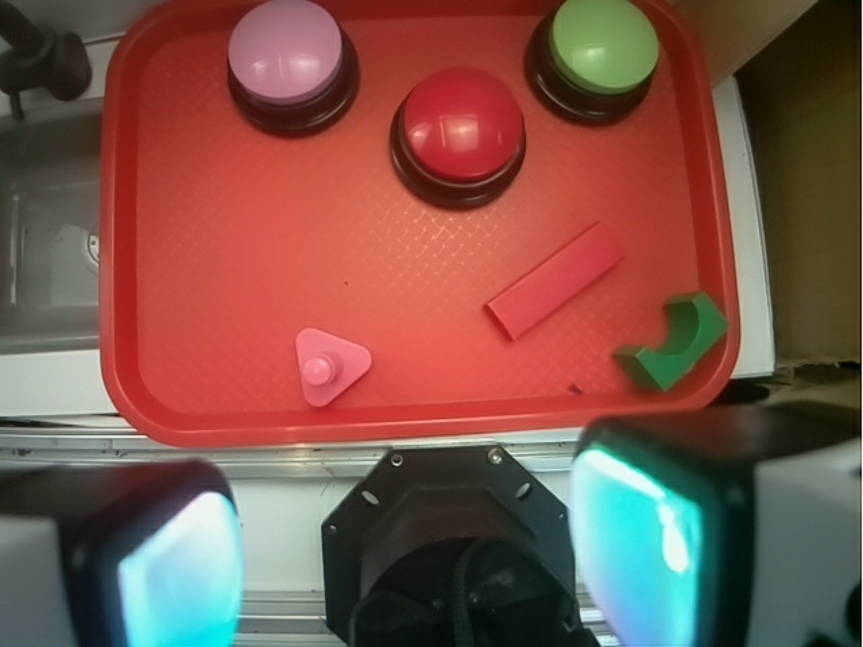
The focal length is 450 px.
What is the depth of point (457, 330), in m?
0.284
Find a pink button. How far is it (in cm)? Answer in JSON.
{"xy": [286, 43], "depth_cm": 26.0}
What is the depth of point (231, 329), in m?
0.280
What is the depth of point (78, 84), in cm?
29.2
